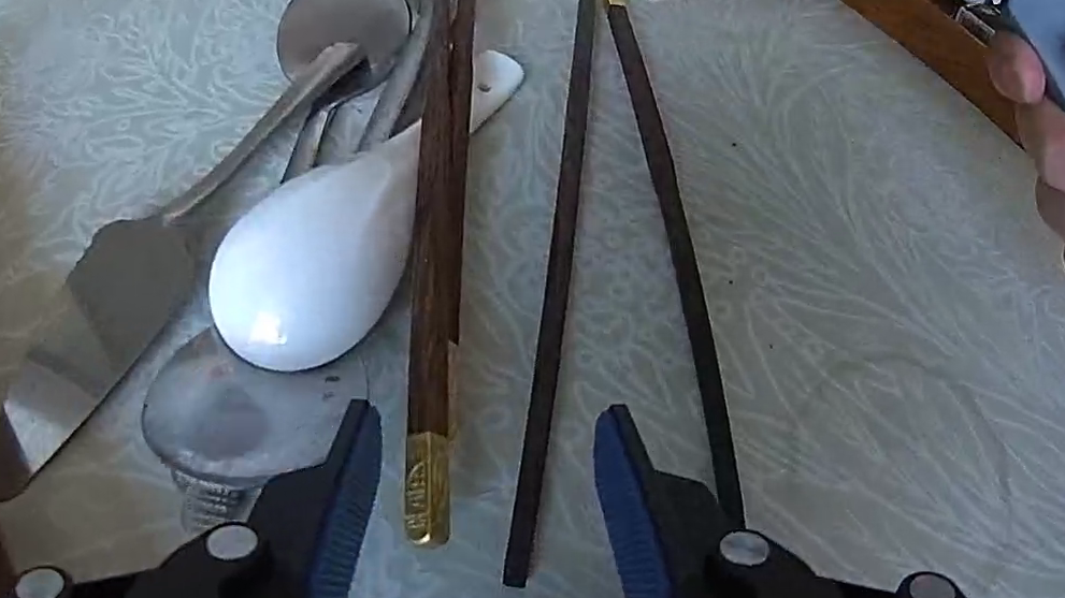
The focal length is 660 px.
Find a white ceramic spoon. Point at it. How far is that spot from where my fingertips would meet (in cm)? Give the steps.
Where the fingertips would meet: at (478, 423), depth ≈ 13.1 cm
White ceramic spoon: at (308, 270), depth ≈ 13.9 cm
Ahead = object depth - fingertip depth = 13.9 - 13.1 = 0.8 cm
Right of the fingertips ≈ -3.7 cm
Down from the fingertips ≈ -3.1 cm
Total distance = sqrt(ahead^2 + right^2 + down^2) = sqrt(0.8^2 + (-3.7)^2 + (-3.1)^2) = 4.9 cm
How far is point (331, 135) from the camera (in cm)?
19.7
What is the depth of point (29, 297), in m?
0.152
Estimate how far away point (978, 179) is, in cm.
21.3
